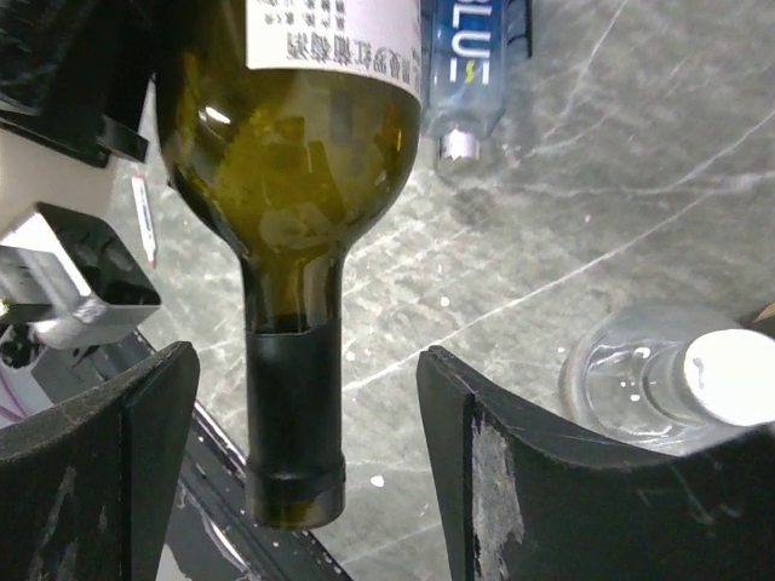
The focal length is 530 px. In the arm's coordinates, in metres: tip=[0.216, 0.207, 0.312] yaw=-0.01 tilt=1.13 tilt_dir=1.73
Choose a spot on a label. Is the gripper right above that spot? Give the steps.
Label: at (355, 36)
Where the gripper would land: (307, 354)
Offset right in the picture ≈ 0.028 m
Offset up in the picture ≈ 0.066 m
Picture right, in the arm's axes = (cos(yaw), sin(yaw)) = (cos(-0.01), sin(-0.01)) = (1.000, -0.010)
Picture up, in the arm's axes = (-sin(yaw), cos(yaw)) = (0.010, 1.000)
Move = offset right · picture right + offset up · picture up = 0.028 · (1.000, -0.010) + 0.066 · (0.010, 1.000) = (0.029, 0.066) m
New position = tip + move = (0.216, 0.207) + (0.029, 0.066) = (0.245, 0.273) m
Length of the move = √(0.029² + 0.066²) = 0.072 m
Lined up (within 0.02 m)? 0.072 ≥ 0.02, so no
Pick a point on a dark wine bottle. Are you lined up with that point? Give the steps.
Dark wine bottle: at (287, 79)
Where the gripper would land: (307, 354)
Offset right in the picture ≈ 0.013 m (measured parallel to the ground, though from here the point appears left of the landing spot)
Offset up in the picture ≈ 0.056 m
Picture right, in the arm's axes = (cos(yaw), sin(yaw)) = (cos(-0.01), sin(-0.01)) = (1.000, -0.010)
Picture up, in the arm's axes = (-sin(yaw), cos(yaw)) = (0.010, 1.000)
Move = offset right · picture right + offset up · picture up = 0.013 · (1.000, -0.010) + 0.056 · (0.010, 1.000) = (0.014, 0.056) m
New position = tip + move = (0.216, 0.207) + (0.014, 0.056) = (0.230, 0.263) m
Length of the move = √(0.014² + 0.056²) = 0.058 m
Lined up (within 0.02 m)? 0.058 ≥ 0.02, so no
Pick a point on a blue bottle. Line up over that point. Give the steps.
Blue bottle: at (466, 65)
Where the gripper would land: (307, 354)
Offset right in the picture ≈ 0.037 m
Offset up in the picture ≈ 0.241 m
Picture right, in the arm's axes = (cos(yaw), sin(yaw)) = (cos(-0.01), sin(-0.01)) = (1.000, -0.010)
Picture up, in the arm's axes = (-sin(yaw), cos(yaw)) = (0.010, 1.000)
Move = offset right · picture right + offset up · picture up = 0.037 · (1.000, -0.010) + 0.241 · (0.010, 1.000) = (0.039, 0.241) m
New position = tip + move = (0.216, 0.207) + (0.039, 0.241) = (0.255, 0.448) m
Length of the move = √(0.039² + 0.241²) = 0.244 m
Lined up before the move (within 0.02 m)? 0.244 ≥ 0.02, so no
